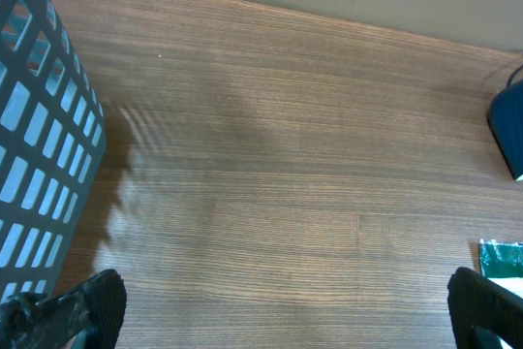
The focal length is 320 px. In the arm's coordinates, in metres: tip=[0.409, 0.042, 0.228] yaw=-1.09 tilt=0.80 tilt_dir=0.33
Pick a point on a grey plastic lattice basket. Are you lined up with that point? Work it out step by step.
Grey plastic lattice basket: at (23, 262)
Where the gripper would land if lowered vertically: (250, 283)
Error right in the picture ≈ -0.170 m
Error up in the picture ≈ 0.012 m
Picture right, in the arm's axes = (cos(yaw), sin(yaw)) = (cos(-1.09), sin(-1.09)) = (0.462, -0.887)
Picture up, in the arm's axes = (-sin(yaw), cos(yaw)) = (0.887, 0.462)
Move = error right · picture right + error up · picture up = -0.170 · (0.462, -0.887) + 0.012 · (0.887, 0.462) = (-0.068, 0.156) m
New position = tip + move = (0.409, 0.042) + (-0.068, 0.156) = (0.341, 0.198) m
Distance to move = √((-0.068)² + 0.156²) = 0.170 m
Lined up (within 0.02 m)? 0.170 ≥ 0.02, so no
